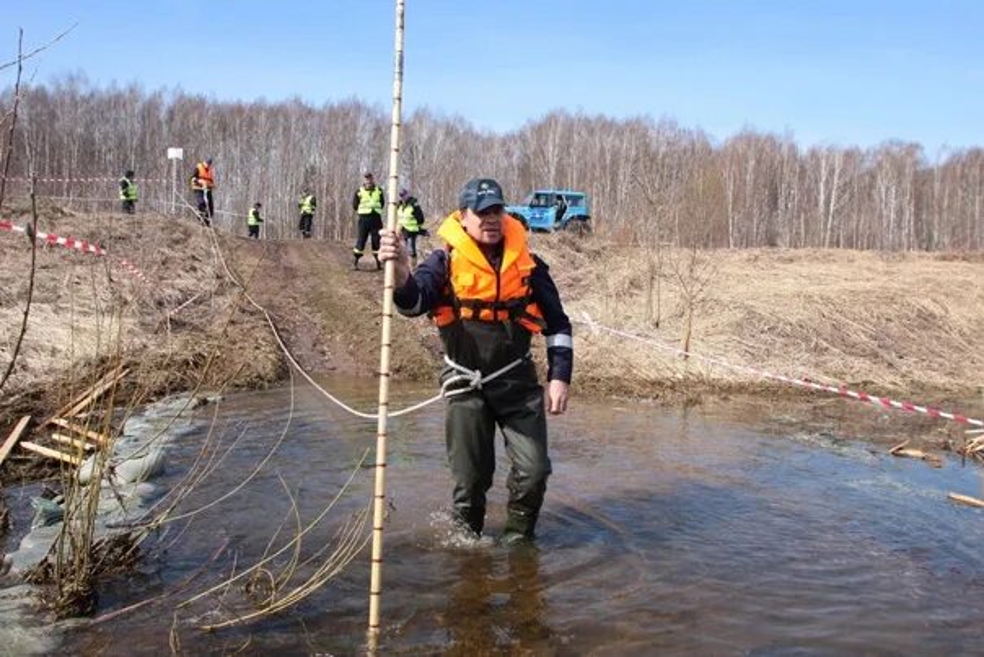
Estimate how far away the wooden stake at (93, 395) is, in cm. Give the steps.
Endpoints: (62, 417), (127, 367)
Actual size ≈ 40.4 cm
Size in the image = √((127 − 62)² + (417 − 367)²) = 82 px
Focal length ≈ 810 px
Depth = focal length × actual size ÷ size in the image = 810 × 40.4 ÷ 82 = 399.1 cm
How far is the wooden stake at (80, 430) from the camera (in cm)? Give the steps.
Endpoints: (53, 418), (108, 443)
Actual size ≈ 29.4 cm
Size in the image = √((108 − 53)² + (443 − 418)²) = 60 px
Depth = focal length × actual size ÷ size in the image = 810 × 29.4 ÷ 60 = 396.9 cm
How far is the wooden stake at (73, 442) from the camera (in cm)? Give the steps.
Endpoints: (51, 433), (94, 450)
Actual size ≈ 32.5 cm
Size in the image = √((94 − 51)² + (450 − 433)²) = 46 px
Depth = focal length × actual size ÷ size in the image = 810 × 32.5 ÷ 46 = 572.3 cm
